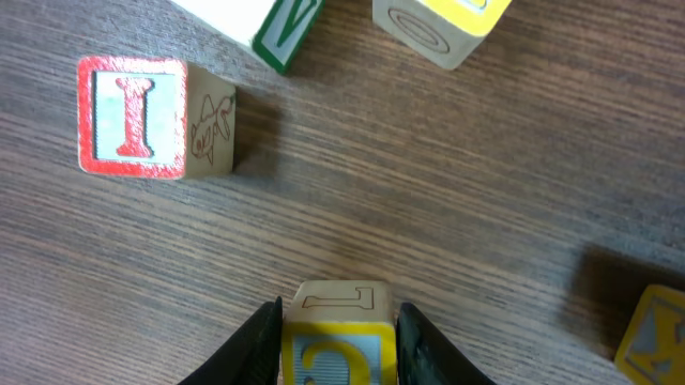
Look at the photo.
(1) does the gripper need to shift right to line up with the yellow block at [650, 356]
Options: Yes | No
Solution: Yes
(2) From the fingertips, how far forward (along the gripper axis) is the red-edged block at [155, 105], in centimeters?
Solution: 1.5 cm.
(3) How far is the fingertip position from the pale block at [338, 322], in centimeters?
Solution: 1.0 cm.
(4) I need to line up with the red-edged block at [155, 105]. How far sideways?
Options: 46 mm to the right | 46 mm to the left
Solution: 46 mm to the left
